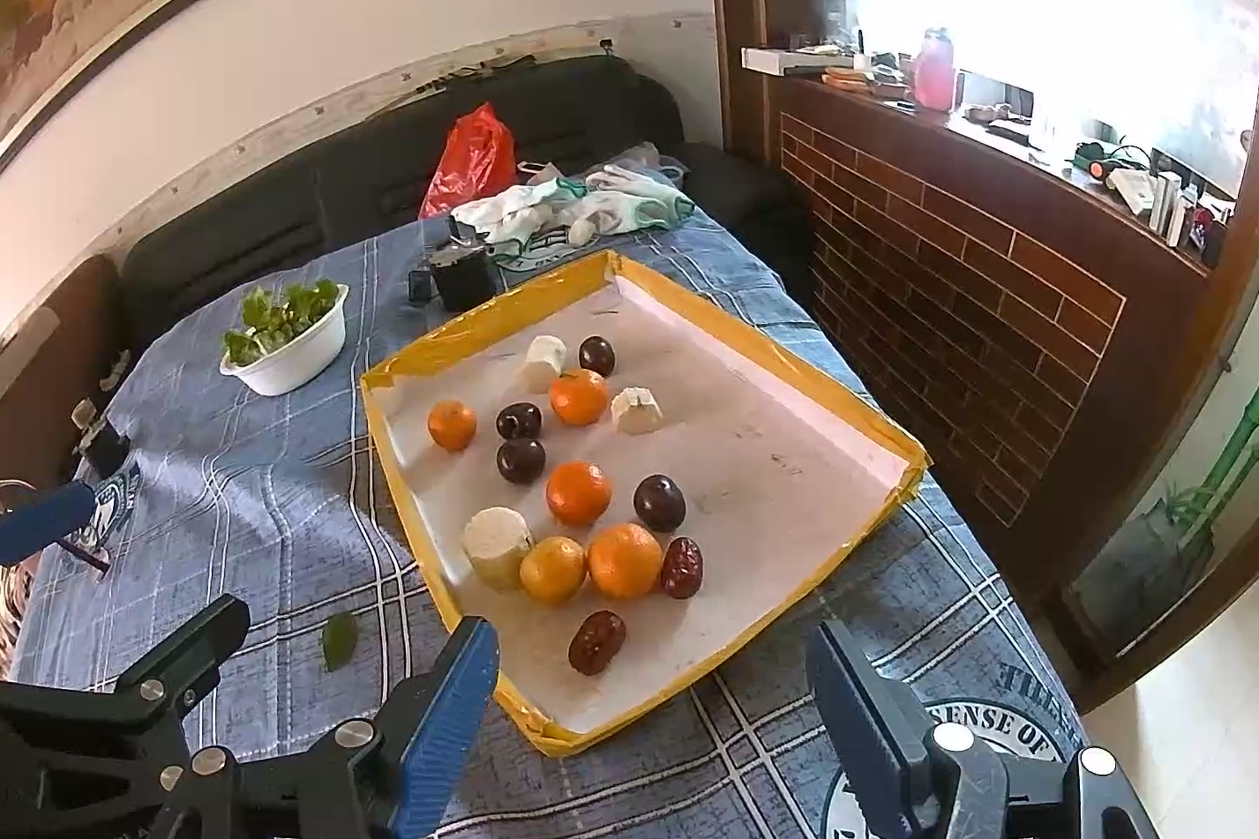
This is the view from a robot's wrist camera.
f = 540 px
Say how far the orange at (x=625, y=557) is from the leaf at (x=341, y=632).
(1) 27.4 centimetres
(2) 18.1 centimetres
2
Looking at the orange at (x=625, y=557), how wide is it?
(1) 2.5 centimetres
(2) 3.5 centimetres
2
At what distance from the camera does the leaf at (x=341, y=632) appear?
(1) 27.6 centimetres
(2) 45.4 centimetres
1
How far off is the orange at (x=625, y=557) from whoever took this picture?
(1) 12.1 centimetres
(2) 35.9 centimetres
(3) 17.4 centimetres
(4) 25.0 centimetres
4
